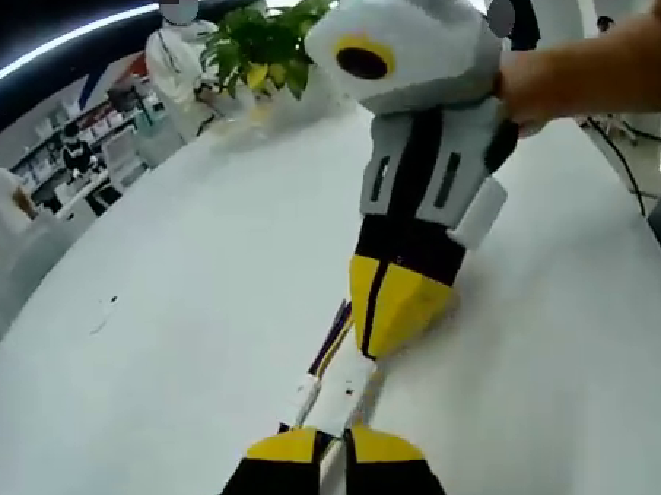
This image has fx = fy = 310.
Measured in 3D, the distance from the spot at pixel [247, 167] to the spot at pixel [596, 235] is 52.4 centimeters.
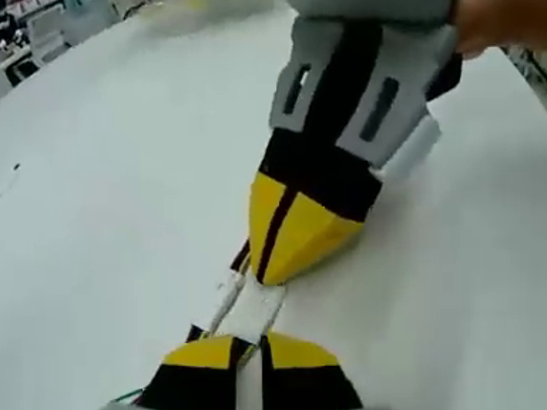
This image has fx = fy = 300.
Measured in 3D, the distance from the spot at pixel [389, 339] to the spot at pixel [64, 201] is 25.2 centimeters.
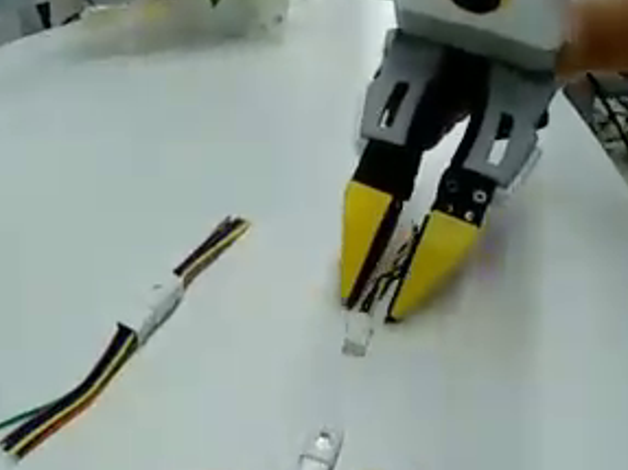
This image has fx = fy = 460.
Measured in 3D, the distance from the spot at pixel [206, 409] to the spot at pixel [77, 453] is 4.7 centimeters.
